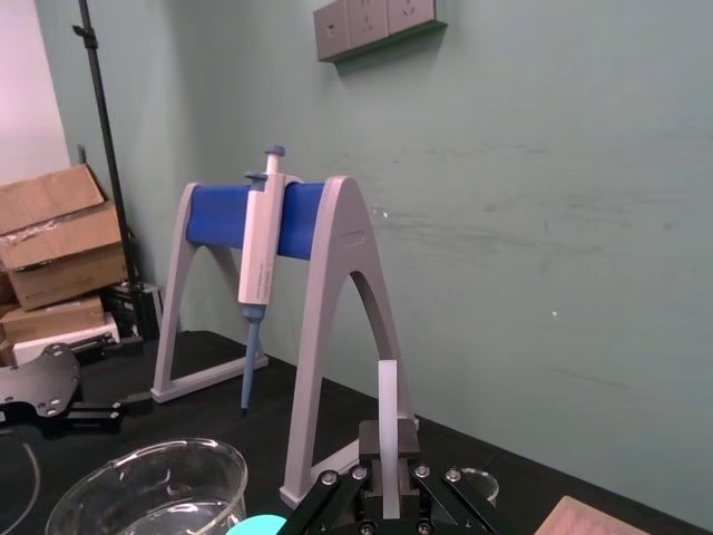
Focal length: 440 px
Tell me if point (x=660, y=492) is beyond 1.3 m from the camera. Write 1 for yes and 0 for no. 0
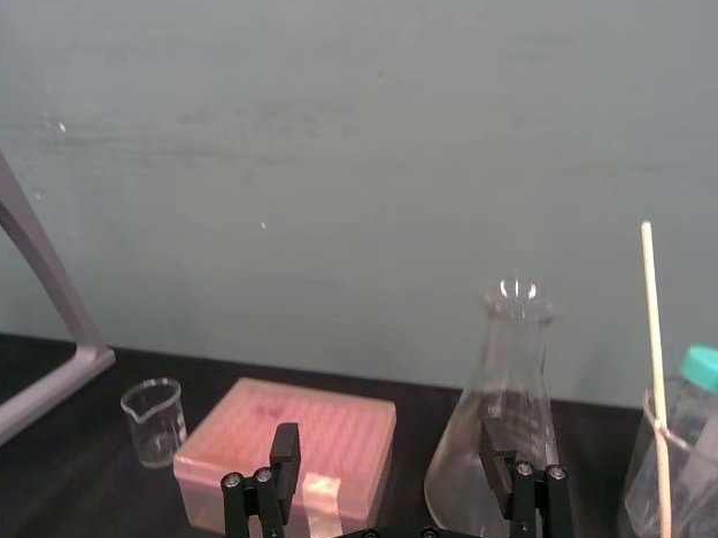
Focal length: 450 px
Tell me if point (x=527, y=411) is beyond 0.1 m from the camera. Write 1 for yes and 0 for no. 1
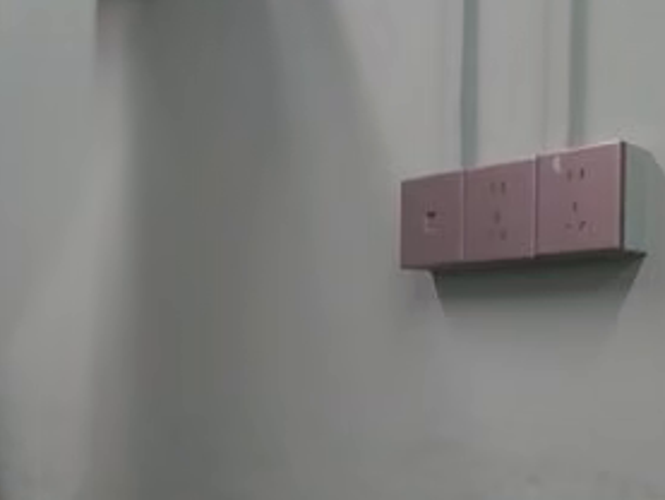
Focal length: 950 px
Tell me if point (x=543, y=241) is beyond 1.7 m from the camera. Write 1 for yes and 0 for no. 0
